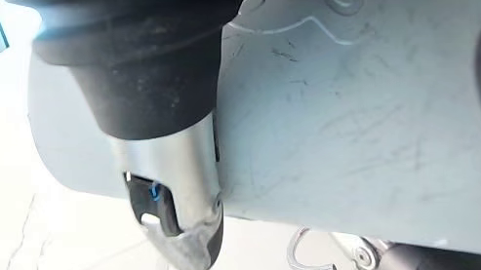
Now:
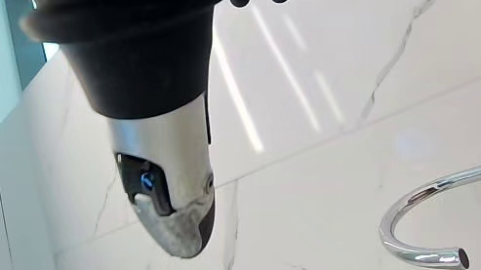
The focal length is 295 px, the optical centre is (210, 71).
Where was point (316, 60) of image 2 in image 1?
hidden
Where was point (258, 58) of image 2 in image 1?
hidden
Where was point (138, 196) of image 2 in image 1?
on the gripper
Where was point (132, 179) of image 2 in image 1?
on the gripper
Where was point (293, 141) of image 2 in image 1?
hidden
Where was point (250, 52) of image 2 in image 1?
hidden
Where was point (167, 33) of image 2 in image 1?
on the gripper
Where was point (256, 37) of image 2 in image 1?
hidden
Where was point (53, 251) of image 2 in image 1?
out of view
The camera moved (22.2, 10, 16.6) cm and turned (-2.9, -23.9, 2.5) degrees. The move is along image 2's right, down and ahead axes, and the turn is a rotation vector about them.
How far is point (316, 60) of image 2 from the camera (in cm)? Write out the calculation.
In image 1: hidden, so can't triangulate
Depth by eye ~ 57.4 cm
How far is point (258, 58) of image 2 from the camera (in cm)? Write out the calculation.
In image 1: hidden, so can't triangulate
Depth by eye ~ 65.3 cm
